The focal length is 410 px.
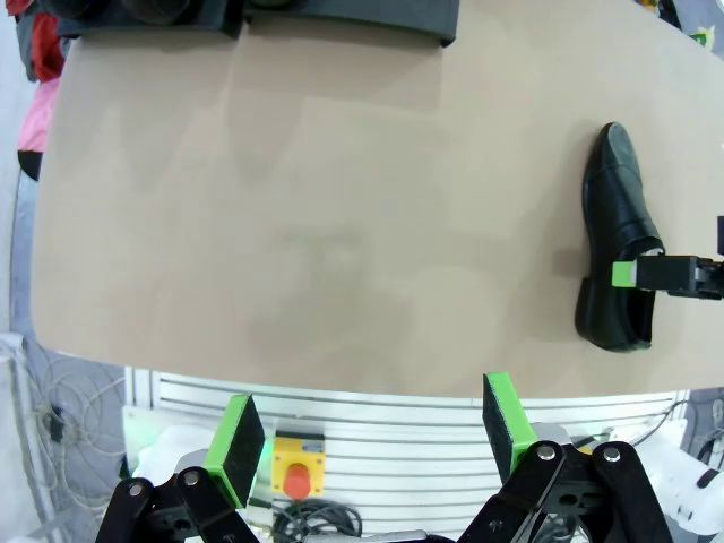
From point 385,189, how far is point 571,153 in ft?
0.783

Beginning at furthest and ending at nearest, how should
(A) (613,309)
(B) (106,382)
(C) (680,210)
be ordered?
(B) (106,382) → (C) (680,210) → (A) (613,309)

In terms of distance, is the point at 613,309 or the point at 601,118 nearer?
the point at 613,309

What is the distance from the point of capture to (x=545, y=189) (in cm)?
44.0

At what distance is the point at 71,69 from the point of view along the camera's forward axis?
1.205 feet

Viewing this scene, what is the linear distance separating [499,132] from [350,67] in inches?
7.16

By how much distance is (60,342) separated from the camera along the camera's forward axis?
1.294 feet

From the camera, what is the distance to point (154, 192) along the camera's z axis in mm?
396

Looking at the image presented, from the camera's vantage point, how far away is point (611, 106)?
1.448 feet

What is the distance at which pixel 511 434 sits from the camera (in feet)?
0.329

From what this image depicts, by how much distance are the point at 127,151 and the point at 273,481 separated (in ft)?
1.507

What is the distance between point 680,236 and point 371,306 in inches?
18.15

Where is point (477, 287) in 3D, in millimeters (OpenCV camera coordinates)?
(125, 10, 440)

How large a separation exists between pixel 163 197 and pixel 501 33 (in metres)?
0.437

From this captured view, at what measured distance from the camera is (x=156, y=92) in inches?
15.18

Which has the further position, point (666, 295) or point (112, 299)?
point (666, 295)

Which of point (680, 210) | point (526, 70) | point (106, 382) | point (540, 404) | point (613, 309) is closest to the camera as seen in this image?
point (613, 309)

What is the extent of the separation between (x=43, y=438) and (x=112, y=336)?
1439mm

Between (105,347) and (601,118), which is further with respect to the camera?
(601,118)

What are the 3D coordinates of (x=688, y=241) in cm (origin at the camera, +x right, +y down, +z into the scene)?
(47.9, -5.4, 47.1)

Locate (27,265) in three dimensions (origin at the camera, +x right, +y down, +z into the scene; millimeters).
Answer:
(-1281, -50, 1188)

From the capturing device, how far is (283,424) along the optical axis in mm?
569

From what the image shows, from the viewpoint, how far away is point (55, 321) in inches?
15.44
